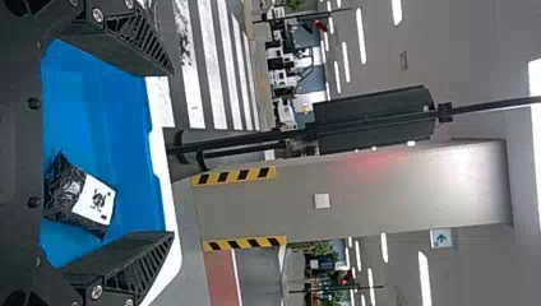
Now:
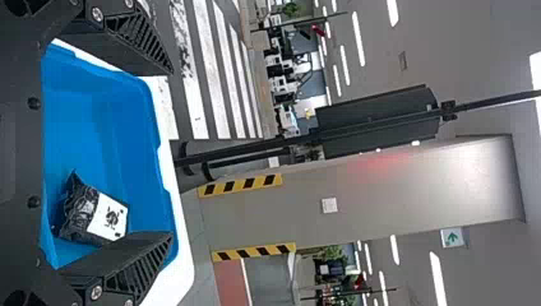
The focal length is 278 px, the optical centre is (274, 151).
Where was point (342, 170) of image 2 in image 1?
[336, 166]
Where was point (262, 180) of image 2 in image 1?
[256, 172]
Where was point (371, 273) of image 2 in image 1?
[360, 270]
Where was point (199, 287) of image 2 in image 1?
[188, 276]
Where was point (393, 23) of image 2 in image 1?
[397, 22]
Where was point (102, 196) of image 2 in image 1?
[89, 178]
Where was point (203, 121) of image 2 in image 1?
[200, 111]
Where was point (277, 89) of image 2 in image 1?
[277, 83]
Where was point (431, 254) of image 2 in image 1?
[420, 254]
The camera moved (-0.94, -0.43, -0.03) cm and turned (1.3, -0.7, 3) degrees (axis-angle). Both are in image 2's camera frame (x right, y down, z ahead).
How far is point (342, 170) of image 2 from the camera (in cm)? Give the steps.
In image 1: (336, 166)
Lens distortion: small
Corrected for the turn = (336, 166) rotated by (-1.3, 0.7, -3) degrees = (341, 169)
Disparity in x = 341 − 342 = -1 px, too small to triangulate
Estimated depth ≈ 240.6 cm
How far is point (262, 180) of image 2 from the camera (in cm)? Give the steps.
In image 1: (256, 172)
Lens distortion: small
Corrected for the turn = (256, 172) rotated by (-1.3, 0.7, -3) degrees = (261, 179)
Disparity in x = 261 − 262 = -1 px, too small to triangulate
Estimated depth ≈ 249.5 cm
